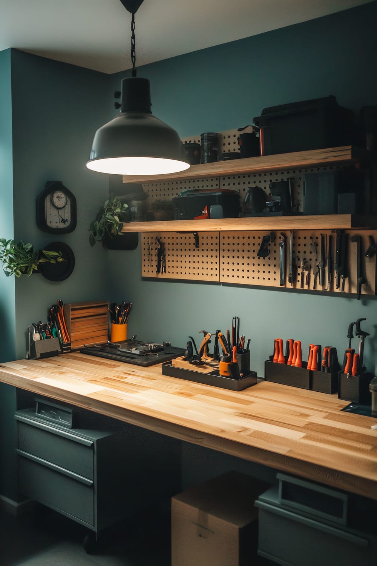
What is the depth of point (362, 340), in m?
2.238
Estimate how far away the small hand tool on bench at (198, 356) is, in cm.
258.8
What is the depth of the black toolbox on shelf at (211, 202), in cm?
260.7
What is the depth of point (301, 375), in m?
2.387
